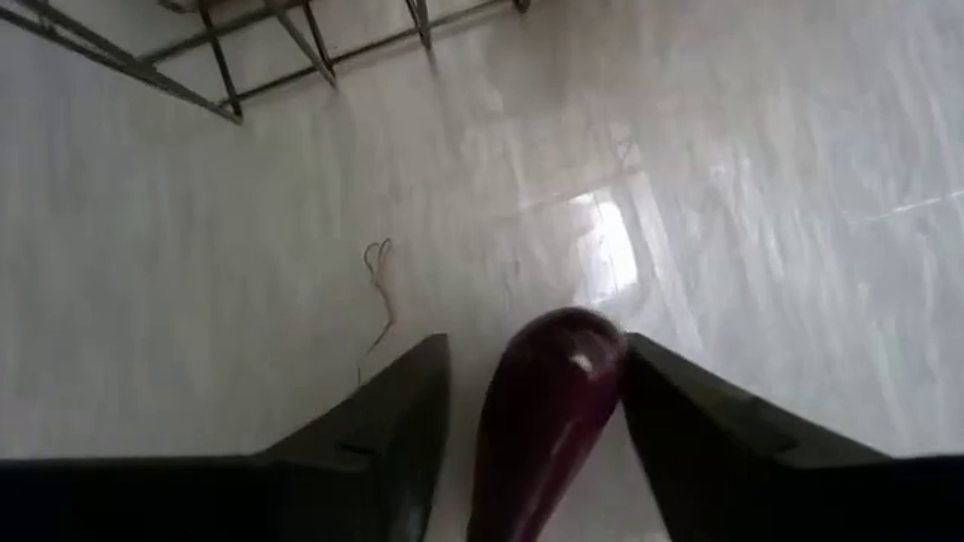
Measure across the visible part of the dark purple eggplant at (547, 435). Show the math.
Actual span ~ 2.3 cm
Endpoints: (485, 401), (586, 457)
Span in the image = sqrt((586 - 485)**2 + (457 - 401)**2) = 115 px
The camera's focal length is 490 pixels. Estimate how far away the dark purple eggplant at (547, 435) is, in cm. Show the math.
Distance from the camera = focal length * actual span / span in the image = 490 * 2.3 / 115 = 9.8 cm
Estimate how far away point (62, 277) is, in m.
0.12
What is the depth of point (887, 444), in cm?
11.2
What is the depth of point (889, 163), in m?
0.12
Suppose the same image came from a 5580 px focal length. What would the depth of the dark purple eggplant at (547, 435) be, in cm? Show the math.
Distance from the camera = focal length * actual span / span in the image = 5580 * 2.3 / 115 = 111.6 cm
